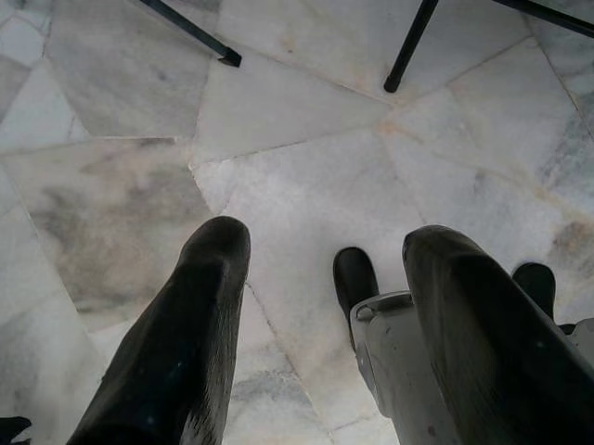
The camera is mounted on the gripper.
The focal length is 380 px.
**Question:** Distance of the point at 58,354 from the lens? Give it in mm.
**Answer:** It's roughly 682 millimetres from the lens.

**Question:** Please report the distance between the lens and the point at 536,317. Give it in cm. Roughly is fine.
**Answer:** Around 6 centimetres.

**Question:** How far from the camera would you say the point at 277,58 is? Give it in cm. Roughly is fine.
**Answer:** Depth: 66 centimetres.

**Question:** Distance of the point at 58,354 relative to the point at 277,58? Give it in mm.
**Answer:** I get 664 millimetres.

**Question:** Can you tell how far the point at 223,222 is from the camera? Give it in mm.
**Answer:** Looks like 96 millimetres.

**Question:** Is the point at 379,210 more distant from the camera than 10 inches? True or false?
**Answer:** true

